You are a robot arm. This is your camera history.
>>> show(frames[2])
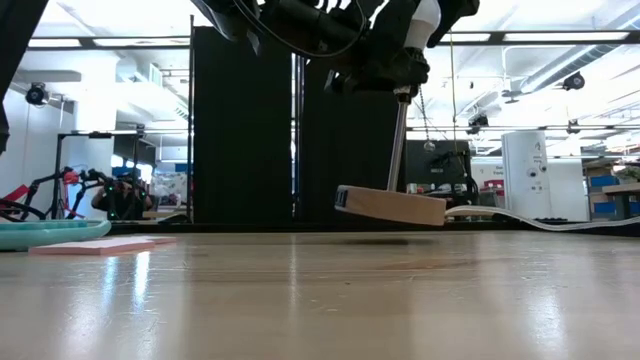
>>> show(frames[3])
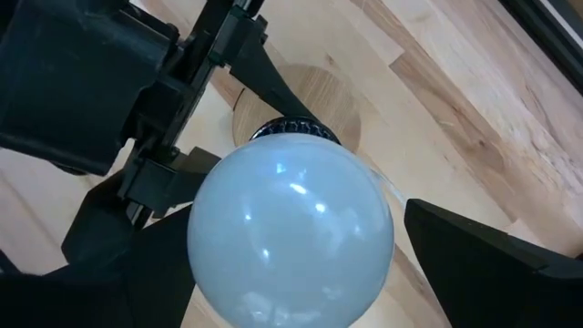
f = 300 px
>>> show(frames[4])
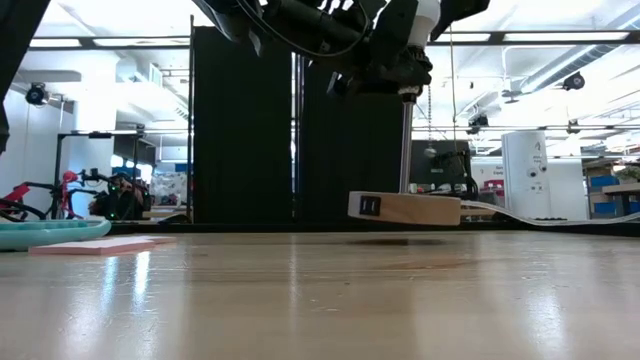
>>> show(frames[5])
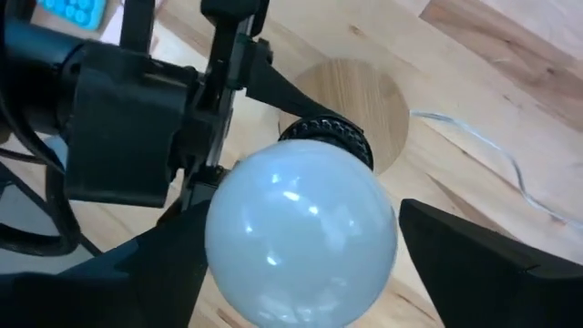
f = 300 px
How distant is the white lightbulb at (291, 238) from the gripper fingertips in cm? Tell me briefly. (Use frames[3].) Looks like 3.3cm.
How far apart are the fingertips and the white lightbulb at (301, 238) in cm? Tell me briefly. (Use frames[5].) Around 2.8cm, I'd say.
